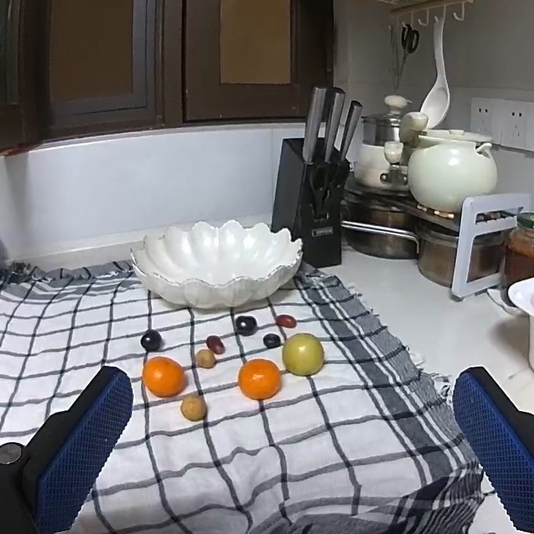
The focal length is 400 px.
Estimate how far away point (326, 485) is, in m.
0.288
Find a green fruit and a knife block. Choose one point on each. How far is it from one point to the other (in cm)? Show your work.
Green fruit: pixel (303, 353), depth ~ 43.0 cm
Knife block: pixel (306, 204), depth ~ 69.9 cm
Offset in the image plane ~ 19.4 cm
Depth offset = 69.9 - 43.0 = 26.9 cm
Total distance = sqrt(offset in the image plane**2 + depth offset**2) = sqrt(19.4**2 + 26.9**2) = 33.2 cm
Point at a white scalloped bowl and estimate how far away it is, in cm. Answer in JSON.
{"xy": [206, 265], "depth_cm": 72.4}
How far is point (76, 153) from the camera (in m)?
0.663
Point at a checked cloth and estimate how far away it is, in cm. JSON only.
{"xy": [209, 531], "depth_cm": 28.9}
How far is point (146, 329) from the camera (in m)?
0.525
